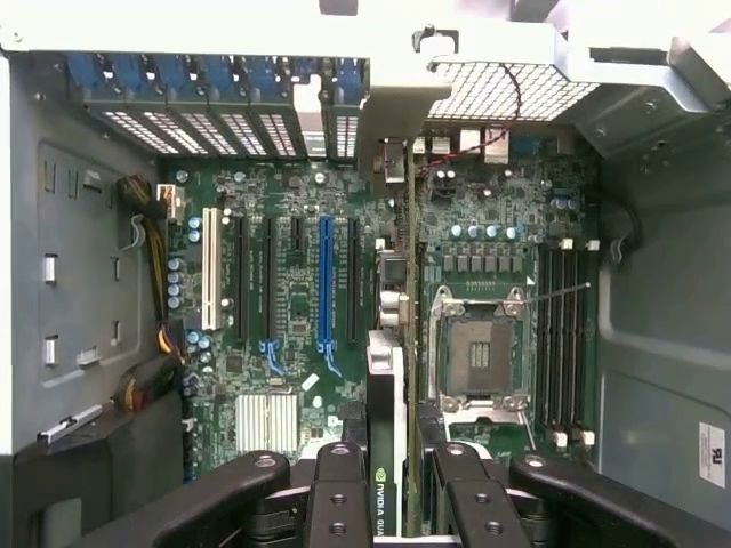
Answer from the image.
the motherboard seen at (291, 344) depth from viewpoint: 13 inches
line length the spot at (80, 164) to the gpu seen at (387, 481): 9 inches
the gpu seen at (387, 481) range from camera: 5 inches
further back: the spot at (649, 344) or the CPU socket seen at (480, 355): the CPU socket seen at (480, 355)
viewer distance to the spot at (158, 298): 12 inches
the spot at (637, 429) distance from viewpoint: 12 inches
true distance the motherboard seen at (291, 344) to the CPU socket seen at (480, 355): 6 inches
